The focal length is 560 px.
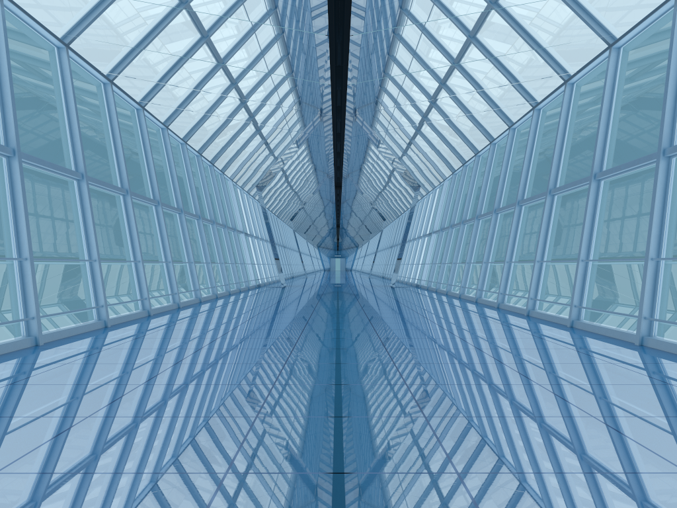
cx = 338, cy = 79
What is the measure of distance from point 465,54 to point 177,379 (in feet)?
19.2

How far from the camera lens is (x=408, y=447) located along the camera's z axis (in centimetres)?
279

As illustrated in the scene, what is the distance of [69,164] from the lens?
32.4m

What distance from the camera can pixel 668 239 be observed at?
1269 inches

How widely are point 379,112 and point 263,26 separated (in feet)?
14.4

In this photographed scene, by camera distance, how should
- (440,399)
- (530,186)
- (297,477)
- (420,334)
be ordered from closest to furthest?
(297,477)
(440,399)
(420,334)
(530,186)

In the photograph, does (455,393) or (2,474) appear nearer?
(2,474)

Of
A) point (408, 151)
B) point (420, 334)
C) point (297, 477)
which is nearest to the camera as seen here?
point (297, 477)

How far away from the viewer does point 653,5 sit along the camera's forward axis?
8.10 m

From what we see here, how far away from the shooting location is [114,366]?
506 centimetres

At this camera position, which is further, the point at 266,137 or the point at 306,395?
the point at 266,137

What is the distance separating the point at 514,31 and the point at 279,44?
3325 mm

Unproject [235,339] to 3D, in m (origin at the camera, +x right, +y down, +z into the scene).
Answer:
(-1.27, 3.19, 6.87)

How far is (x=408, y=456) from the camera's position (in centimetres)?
266

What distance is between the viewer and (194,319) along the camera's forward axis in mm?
9511

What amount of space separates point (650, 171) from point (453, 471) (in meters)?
36.8

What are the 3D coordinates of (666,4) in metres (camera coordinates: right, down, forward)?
(4.74, -1.08, 8.09)

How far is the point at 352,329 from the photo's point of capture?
802cm

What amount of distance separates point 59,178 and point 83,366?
30510 millimetres

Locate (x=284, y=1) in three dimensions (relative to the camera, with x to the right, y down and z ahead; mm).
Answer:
(-599, -866, 6228)

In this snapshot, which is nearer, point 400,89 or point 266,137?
point 400,89

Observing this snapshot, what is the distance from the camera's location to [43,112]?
36.1 m

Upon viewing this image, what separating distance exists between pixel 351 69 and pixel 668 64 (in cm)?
427
